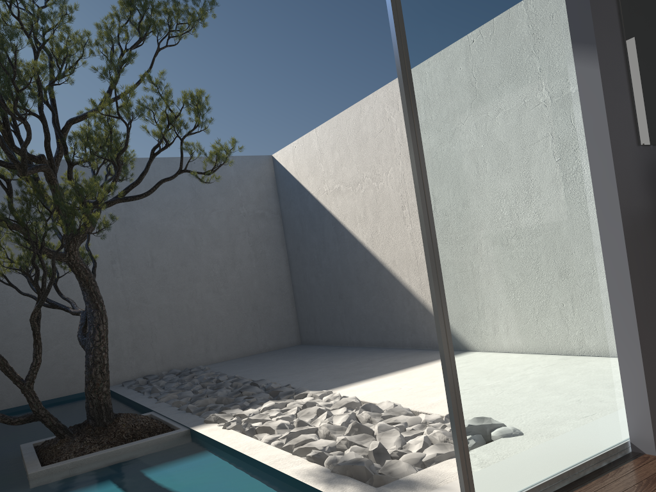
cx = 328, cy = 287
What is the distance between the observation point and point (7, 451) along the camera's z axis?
430 cm

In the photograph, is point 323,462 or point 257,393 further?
point 257,393

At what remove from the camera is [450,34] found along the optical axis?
1.94 m

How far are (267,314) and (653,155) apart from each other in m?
6.09

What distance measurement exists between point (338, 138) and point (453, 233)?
504cm

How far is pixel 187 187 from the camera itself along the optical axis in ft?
24.5

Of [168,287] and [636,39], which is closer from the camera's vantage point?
[636,39]

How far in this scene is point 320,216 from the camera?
7.24m

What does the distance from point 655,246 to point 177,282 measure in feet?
19.7

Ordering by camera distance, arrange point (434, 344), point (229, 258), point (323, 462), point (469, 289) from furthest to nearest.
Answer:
point (229, 258)
point (434, 344)
point (323, 462)
point (469, 289)

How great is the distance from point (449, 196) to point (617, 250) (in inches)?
32.1

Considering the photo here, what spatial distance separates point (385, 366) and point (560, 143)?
327 cm

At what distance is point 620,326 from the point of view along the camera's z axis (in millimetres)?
2247

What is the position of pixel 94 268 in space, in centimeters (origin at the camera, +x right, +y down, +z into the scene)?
(-176, -14, 427)

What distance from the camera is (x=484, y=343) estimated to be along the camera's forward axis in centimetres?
192

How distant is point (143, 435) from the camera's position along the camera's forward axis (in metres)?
3.93

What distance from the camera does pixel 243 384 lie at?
5393 millimetres

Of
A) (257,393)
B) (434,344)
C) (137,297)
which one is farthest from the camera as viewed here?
(137,297)

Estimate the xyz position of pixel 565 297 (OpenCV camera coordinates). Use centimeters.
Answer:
(90, 4, 216)

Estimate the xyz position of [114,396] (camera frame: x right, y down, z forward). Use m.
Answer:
(-2.36, 1.21, 6.28)

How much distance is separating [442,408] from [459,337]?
167 cm

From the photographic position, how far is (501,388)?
1.95 m

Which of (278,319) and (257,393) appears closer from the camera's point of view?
(257,393)
